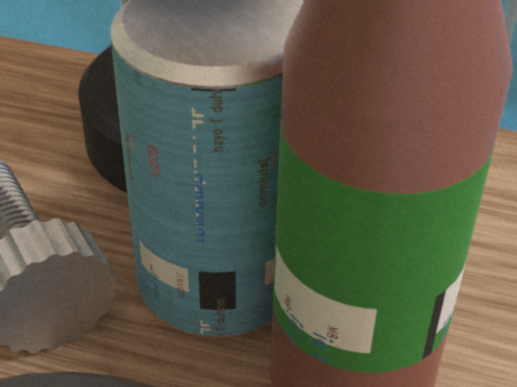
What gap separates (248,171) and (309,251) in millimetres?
40

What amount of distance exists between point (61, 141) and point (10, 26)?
1.967 metres

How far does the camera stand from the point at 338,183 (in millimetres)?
230

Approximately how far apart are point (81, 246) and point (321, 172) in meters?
0.117

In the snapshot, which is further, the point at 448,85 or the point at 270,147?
the point at 270,147

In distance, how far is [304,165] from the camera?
23.6 cm

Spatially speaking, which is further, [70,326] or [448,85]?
[70,326]

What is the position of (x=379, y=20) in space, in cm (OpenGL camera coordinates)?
(2.8, 4.0, -20.5)

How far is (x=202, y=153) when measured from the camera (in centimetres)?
27.3

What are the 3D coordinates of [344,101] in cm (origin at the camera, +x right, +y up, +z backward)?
(2.1, 2.2, -21.4)

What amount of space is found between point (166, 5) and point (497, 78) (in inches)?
4.48

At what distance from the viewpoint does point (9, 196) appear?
0.345 metres

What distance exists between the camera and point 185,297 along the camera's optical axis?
1.049 feet

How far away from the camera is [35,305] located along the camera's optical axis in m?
0.312

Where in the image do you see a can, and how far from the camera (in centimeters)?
[203, 155], 27.4 centimeters

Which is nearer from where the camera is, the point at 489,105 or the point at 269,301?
the point at 489,105

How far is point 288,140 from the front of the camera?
240mm

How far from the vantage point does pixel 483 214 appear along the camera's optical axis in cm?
39.2
